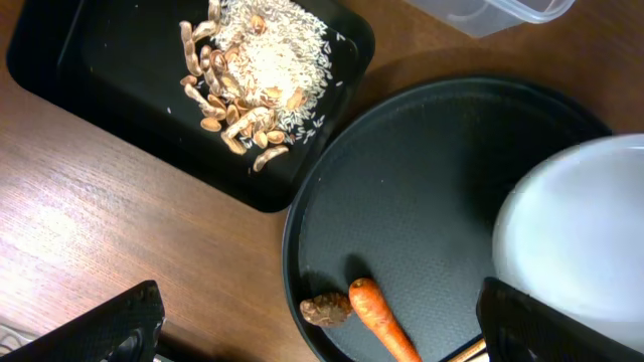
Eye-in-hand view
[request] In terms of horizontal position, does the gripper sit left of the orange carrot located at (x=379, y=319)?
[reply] yes
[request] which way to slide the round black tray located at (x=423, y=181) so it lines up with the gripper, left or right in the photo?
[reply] left
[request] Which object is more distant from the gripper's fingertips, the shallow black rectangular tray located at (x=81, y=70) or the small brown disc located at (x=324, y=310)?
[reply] shallow black rectangular tray
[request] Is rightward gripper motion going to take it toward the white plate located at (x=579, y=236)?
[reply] yes
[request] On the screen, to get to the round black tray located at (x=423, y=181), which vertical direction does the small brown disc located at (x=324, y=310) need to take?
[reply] up
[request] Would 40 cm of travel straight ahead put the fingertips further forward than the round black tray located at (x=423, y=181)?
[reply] yes
